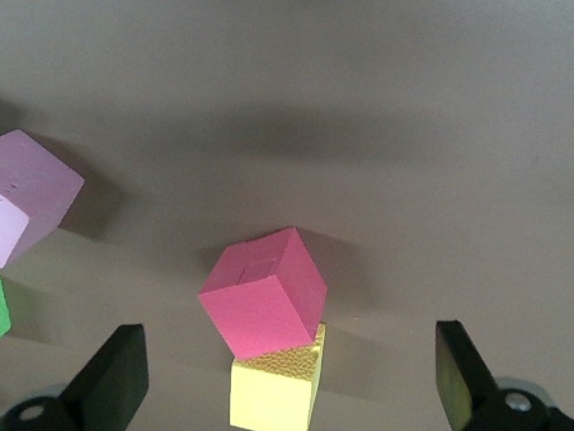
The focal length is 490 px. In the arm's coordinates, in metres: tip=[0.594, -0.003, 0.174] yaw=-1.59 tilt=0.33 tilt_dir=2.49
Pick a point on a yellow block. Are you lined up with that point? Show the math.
Yellow block: at (274, 387)
Going straight down, the gripper lands at: (358, 140)
Error right in the picture ≈ -0.049 m
Error up in the picture ≈ -0.168 m
Picture right, in the arm's axes = (cos(yaw), sin(yaw)) = (cos(-1.59), sin(-1.59)) = (-0.019, -1.000)
Picture up, in the arm's axes = (-sin(yaw), cos(yaw)) = (1.000, -0.019)
Move = error right * picture right + error up * picture up = -0.049 * (-0.019, -1.000) + (-0.168) * (1.000, -0.019) = (-0.167, 0.052) m
Target = tip + move = (0.594, -0.003) + (-0.167, 0.052) = (0.427, 0.049) m
Length of the move = sqrt((-0.167)^2 + 0.052^2) = 0.175 m
Lined up (within 0.02 m)? 0.175 >= 0.02, so no
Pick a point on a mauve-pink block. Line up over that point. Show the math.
Mauve-pink block: at (263, 293)
Going straight down, the gripper lands at: (358, 140)
Error right in the picture ≈ -0.052 m
Error up in the picture ≈ -0.086 m
Picture right, in the arm's axes = (cos(yaw), sin(yaw)) = (cos(-1.59), sin(-1.59)) = (-0.019, -1.000)
Picture up, in the arm's axes = (-sin(yaw), cos(yaw)) = (1.000, -0.019)
Move = error right * picture right + error up * picture up = -0.052 * (-0.019, -1.000) + (-0.086) * (1.000, -0.019) = (-0.085, 0.054) m
Target = tip + move = (0.594, -0.003) + (-0.085, 0.054) = (0.509, 0.051) m
Length of the move = sqrt((-0.085)^2 + 0.054^2) = 0.101 m
Lined up before moving (within 0.02 m)? 0.101 >= 0.02, so no
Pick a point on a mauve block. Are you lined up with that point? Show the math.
Mauve block: at (6, 191)
Going straight down, the gripper lands at: (358, 140)
Error right in the picture ≈ -0.229 m
Error up in the picture ≈ -0.030 m
Picture right, in the arm's axes = (cos(yaw), sin(yaw)) = (cos(-1.59), sin(-1.59)) = (-0.019, -1.000)
Picture up, in the arm's axes = (-sin(yaw), cos(yaw)) = (1.000, -0.019)
Move = error right * picture right + error up * picture up = -0.229 * (-0.019, -1.000) + (-0.030) * (1.000, -0.019) = (-0.026, 0.230) m
Target = tip + move = (0.594, -0.003) + (-0.026, 0.230) = (0.568, 0.227) m
Length of the move = sqrt((-0.026)^2 + 0.230^2) = 0.231 m
Lined up (within 0.02 m)? 0.231 >= 0.02, so no
